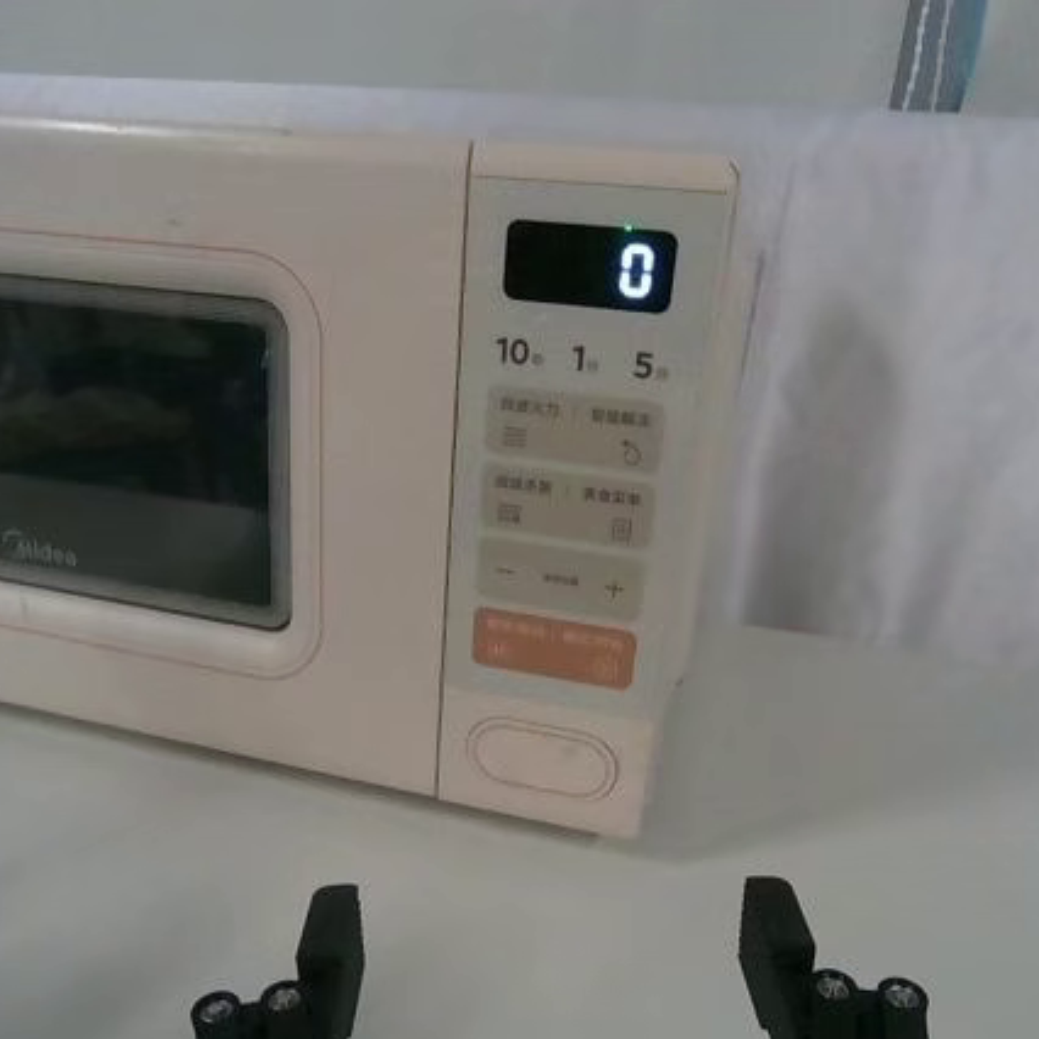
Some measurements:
(1) How long is the oval button, measured along its longest visible side? (Unit: centimeters) Tell me briefly.
Solution: 5.8 cm or so.
(2) What is the distance between the camera and the oval button? (Unit: centimeters) Tell me briefly.
Solution: It's about 35.8 cm away.
